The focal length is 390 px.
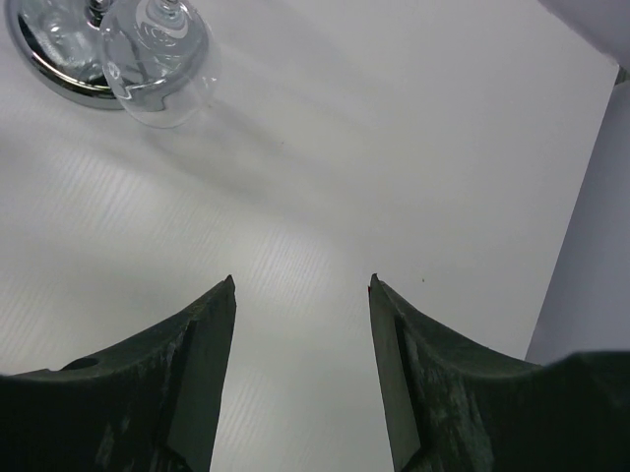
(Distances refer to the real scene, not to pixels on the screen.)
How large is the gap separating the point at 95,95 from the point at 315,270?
0.810 ft

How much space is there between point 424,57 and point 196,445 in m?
0.454

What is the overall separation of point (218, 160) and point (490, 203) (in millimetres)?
310

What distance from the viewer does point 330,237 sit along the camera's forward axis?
38.7 cm

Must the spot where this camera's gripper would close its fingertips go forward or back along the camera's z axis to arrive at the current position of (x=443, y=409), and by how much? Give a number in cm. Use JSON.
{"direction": "back", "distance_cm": 8.7}

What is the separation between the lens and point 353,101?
407 mm

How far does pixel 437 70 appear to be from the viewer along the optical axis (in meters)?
0.443

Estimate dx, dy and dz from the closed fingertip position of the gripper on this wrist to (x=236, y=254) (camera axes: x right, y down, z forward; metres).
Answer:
(-0.069, -0.005, 0.210)

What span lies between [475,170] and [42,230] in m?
0.437

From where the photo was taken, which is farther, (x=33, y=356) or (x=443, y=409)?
(x=33, y=356)

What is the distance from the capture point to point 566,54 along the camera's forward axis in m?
0.508

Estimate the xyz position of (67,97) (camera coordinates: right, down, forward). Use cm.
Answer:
(-21.3, -11.9, 32.5)

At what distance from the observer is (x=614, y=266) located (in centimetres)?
44.6

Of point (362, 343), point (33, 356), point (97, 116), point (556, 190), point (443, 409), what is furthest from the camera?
point (556, 190)

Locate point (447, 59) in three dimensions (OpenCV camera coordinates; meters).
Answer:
(0.151, -0.209, 0.448)

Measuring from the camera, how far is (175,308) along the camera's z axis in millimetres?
339

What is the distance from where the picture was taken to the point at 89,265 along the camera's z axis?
0.322 metres

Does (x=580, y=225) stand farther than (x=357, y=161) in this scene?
Yes

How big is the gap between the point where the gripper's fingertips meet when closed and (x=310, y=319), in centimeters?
23.3

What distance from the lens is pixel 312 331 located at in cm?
37.4

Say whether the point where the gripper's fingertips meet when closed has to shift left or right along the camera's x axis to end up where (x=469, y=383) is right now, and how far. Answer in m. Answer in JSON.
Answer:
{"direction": "right", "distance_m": 0.026}

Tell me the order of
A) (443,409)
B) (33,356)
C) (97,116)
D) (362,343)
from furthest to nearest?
1. (362,343)
2. (97,116)
3. (33,356)
4. (443,409)

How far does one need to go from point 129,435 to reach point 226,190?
0.309 meters

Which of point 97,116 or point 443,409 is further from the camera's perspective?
point 97,116

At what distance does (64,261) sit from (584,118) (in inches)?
24.48

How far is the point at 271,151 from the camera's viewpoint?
0.376m

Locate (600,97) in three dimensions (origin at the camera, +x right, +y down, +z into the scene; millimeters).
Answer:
(386, -191, 520)
